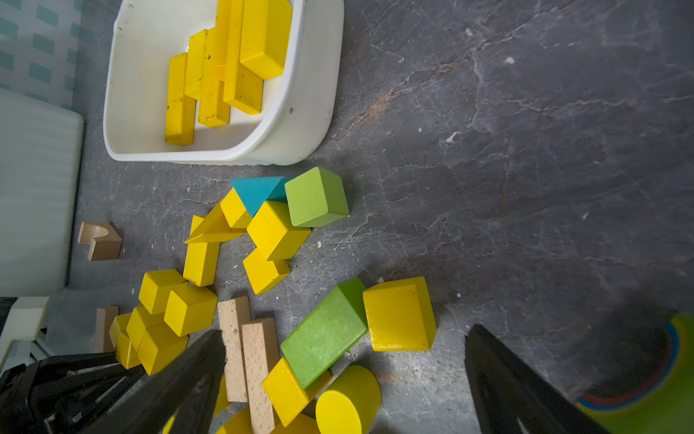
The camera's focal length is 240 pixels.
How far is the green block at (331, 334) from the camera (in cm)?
13.4
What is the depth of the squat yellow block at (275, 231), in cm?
17.9
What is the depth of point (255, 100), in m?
0.216
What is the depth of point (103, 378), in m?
0.258
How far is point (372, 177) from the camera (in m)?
0.170
